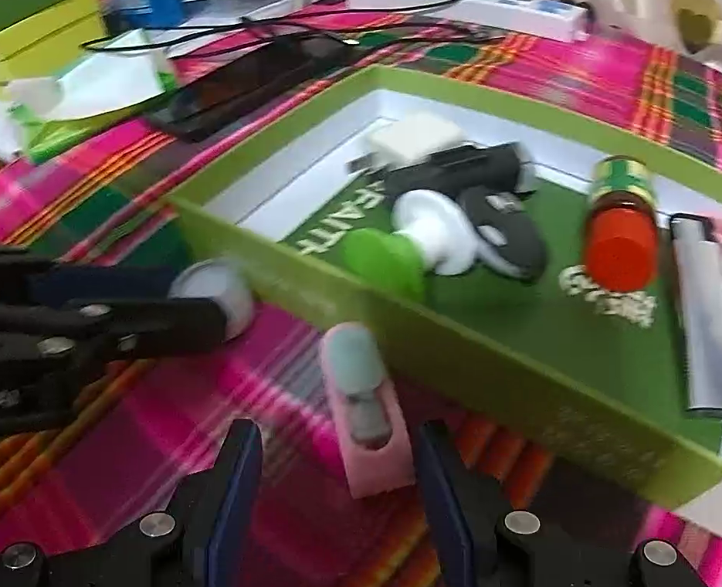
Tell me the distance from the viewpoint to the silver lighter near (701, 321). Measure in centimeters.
13.3 cm.
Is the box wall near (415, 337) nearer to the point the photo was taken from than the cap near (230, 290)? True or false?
True.
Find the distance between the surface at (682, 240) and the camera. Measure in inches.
5.8 in.
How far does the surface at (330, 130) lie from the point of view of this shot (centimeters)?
23.3 cm.
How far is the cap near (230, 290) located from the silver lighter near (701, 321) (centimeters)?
16.4 cm.
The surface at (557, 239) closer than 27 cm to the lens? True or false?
True.
